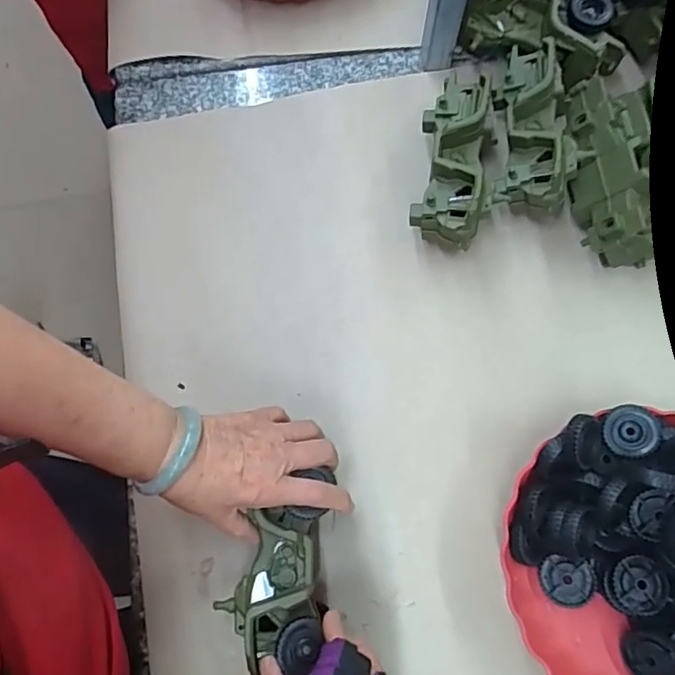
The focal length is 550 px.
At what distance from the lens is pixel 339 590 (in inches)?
18.94

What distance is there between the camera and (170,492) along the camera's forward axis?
0.38 meters

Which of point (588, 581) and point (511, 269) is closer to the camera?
point (588, 581)

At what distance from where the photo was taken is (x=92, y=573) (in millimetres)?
387

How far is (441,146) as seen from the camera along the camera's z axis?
0.55 metres

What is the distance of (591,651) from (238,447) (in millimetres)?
340

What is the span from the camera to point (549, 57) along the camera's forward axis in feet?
1.79

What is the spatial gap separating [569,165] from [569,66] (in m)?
0.12

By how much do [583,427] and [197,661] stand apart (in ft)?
1.24

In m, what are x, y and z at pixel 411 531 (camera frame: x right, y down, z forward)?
(0.065, 0.171, 0.488)

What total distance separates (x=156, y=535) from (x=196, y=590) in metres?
0.06

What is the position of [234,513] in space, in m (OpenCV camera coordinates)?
(-0.078, 0.134, 0.422)

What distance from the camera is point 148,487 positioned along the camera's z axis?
378 millimetres

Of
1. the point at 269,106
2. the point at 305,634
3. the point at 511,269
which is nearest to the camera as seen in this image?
the point at 305,634

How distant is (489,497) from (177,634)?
0.29m

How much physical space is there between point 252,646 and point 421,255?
1.265 feet

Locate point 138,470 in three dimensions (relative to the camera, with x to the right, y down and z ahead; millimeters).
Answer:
(-132, 89, 369)

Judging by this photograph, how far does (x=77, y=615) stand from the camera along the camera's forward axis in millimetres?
328

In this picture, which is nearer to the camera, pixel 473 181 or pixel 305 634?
pixel 305 634

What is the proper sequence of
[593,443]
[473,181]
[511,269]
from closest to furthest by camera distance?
[593,443] → [473,181] → [511,269]

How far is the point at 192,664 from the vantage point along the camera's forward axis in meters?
0.47

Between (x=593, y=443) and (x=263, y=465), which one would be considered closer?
(x=263, y=465)

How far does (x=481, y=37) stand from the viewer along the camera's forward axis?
0.60 m
